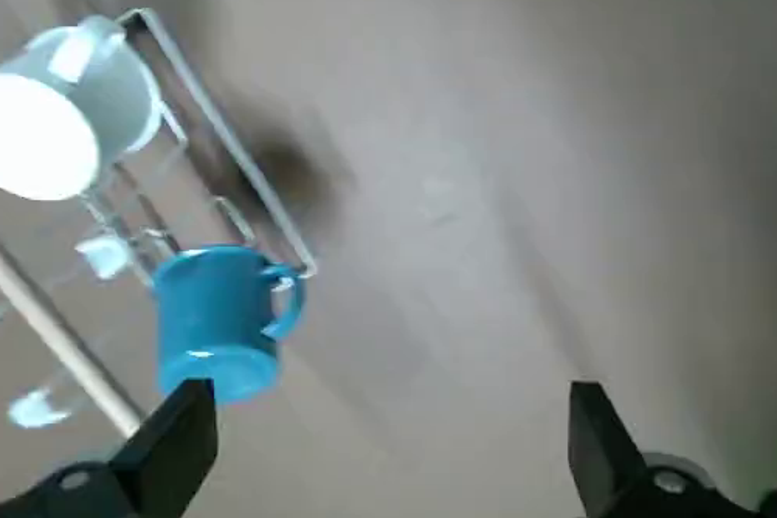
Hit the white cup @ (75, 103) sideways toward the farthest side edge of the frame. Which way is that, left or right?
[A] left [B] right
[B]
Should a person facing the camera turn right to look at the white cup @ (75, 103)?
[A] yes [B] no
[A]
